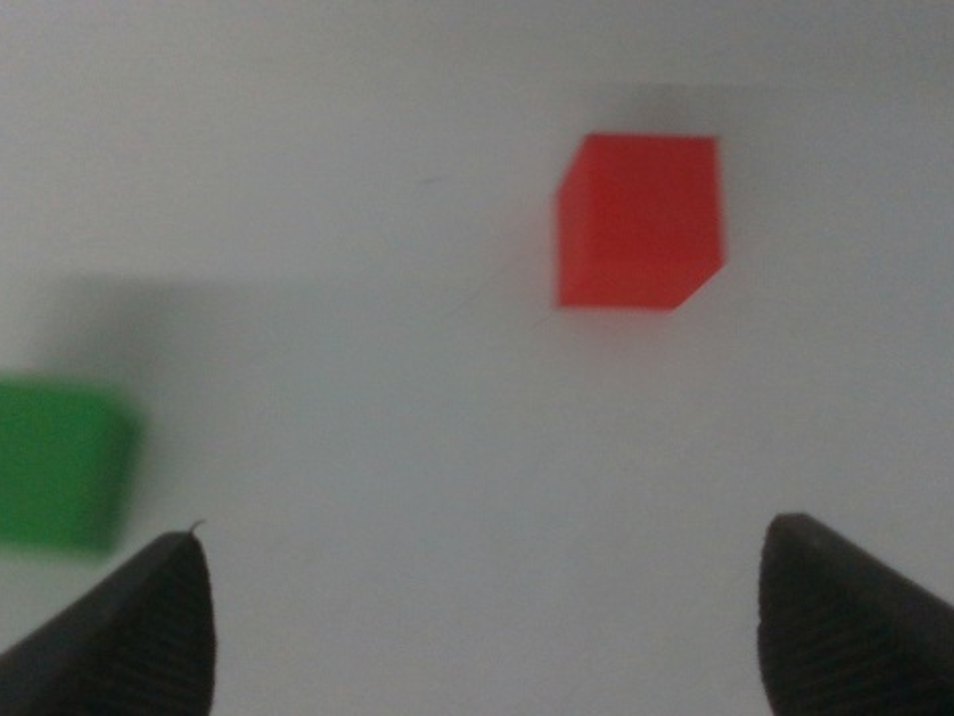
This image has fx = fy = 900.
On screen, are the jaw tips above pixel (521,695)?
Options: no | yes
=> yes
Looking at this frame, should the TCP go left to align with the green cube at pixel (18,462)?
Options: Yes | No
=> Yes
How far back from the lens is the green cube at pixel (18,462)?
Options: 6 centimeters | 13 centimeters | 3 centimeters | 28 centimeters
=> 28 centimeters
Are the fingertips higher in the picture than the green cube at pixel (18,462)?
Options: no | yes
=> no
